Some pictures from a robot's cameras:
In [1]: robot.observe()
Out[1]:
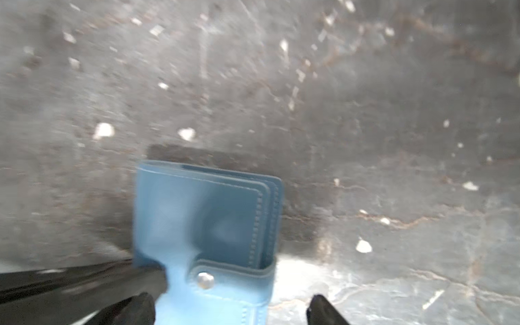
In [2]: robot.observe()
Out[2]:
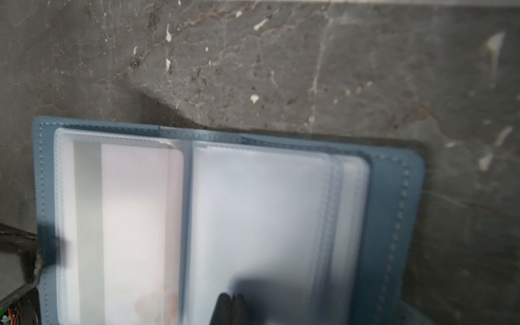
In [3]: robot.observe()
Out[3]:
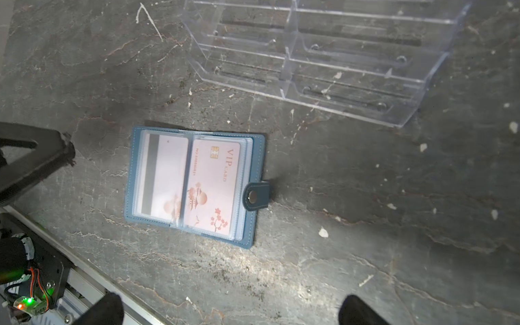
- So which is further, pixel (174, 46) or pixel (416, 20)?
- pixel (174, 46)
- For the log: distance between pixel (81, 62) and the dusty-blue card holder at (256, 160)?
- 32.0 centimeters
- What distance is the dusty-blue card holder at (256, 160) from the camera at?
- 22.0 centimeters
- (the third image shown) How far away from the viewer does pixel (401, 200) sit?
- 19.2 centimeters
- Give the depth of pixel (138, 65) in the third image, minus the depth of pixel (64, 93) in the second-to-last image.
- 11.7 centimeters
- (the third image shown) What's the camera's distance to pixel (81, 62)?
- 32.5 centimeters
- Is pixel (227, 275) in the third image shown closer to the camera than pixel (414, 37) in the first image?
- no
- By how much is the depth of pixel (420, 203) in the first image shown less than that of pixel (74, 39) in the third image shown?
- 20.9 centimeters
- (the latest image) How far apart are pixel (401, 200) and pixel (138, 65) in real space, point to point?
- 31.9 centimeters
